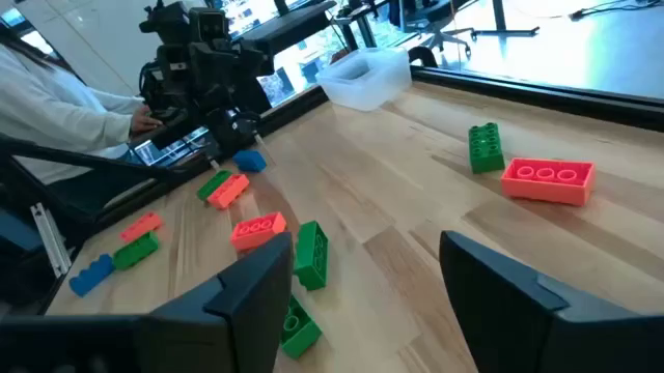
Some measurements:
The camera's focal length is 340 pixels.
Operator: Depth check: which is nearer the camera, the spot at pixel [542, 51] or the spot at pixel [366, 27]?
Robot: spot at pixel [542, 51]
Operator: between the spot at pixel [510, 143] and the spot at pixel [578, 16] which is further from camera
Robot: spot at pixel [578, 16]
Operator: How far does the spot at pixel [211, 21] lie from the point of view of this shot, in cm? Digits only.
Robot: 53
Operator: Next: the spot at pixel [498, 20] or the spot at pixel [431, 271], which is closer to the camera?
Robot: spot at pixel [431, 271]
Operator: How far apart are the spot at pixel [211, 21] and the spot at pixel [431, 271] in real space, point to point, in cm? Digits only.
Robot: 50
